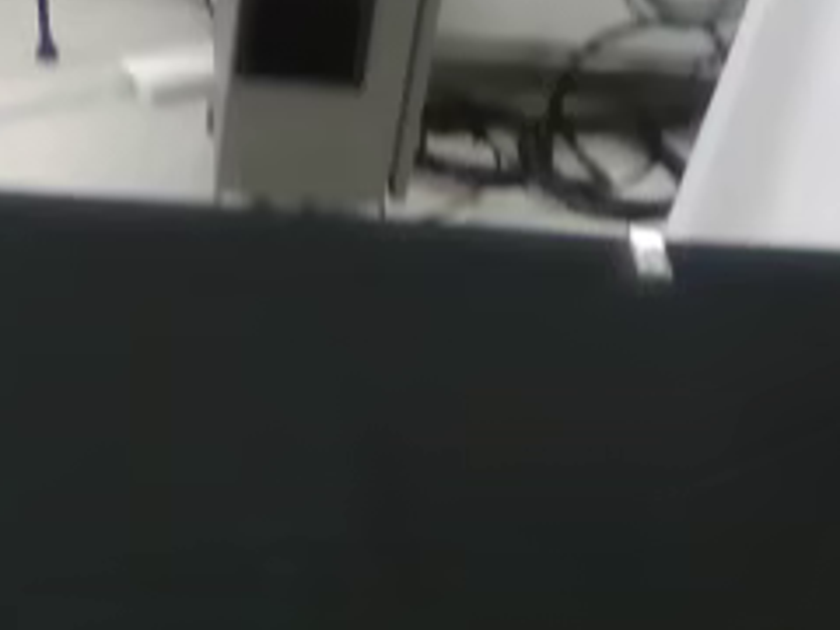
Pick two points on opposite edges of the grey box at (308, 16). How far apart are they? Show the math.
Physical size ≈ 21.7 cm
Opposite edges: (218, 12), (435, 22)
Size in pixels = sqrt((435 - 218)^2 + (22 - 12)^2) = 217 px
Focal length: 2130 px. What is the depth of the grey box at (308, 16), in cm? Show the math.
Distance = focal length * physical size / size in pixels = 2130 * 21.7 / 217 = 213.0 cm
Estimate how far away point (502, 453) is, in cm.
94.9
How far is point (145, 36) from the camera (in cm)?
279.2
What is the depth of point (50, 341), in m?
0.98
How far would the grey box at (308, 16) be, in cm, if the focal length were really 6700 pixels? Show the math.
Distance = focal length * physical size / size in pixels = 6700 * 21.7 / 217 = 670.0 cm
